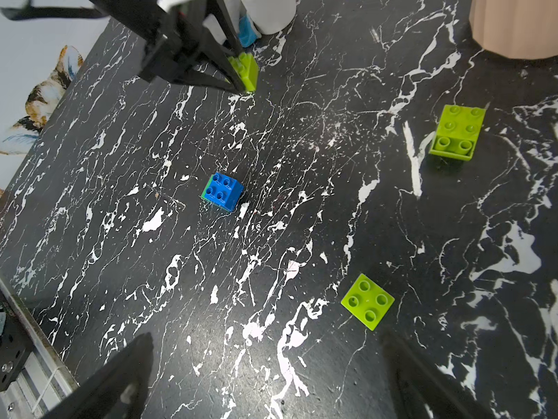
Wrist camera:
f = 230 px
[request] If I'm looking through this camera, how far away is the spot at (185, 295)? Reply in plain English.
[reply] Along the camera's viewing axis, the spot at (185, 295) is 28.4 centimetres out.
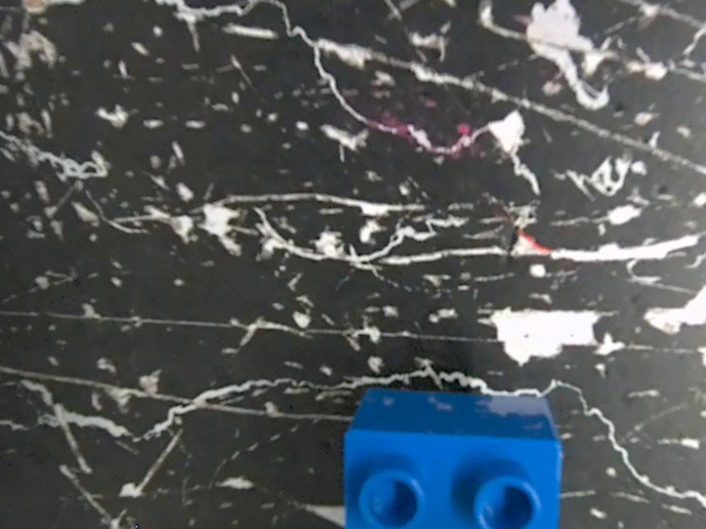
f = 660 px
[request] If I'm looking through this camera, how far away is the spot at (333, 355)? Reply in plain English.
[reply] Along the camera's viewing axis, the spot at (333, 355) is 13.2 centimetres out.
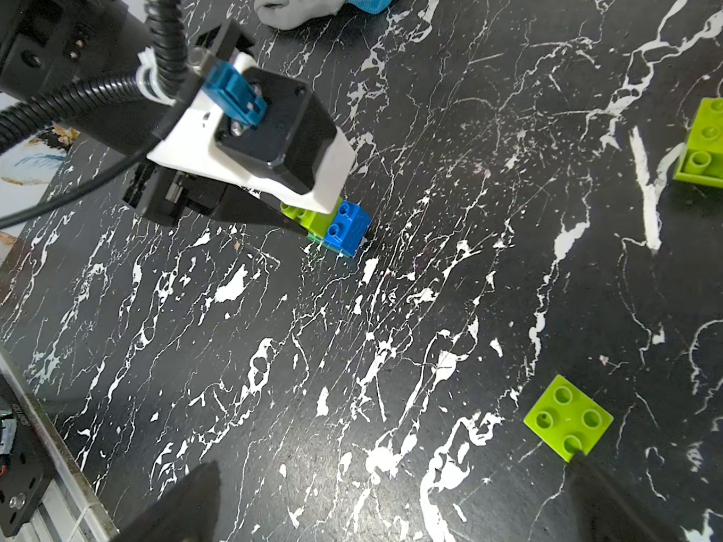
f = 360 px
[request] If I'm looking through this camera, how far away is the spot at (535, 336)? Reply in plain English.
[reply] Along the camera's viewing axis, the spot at (535, 336) is 21.3 centimetres out.
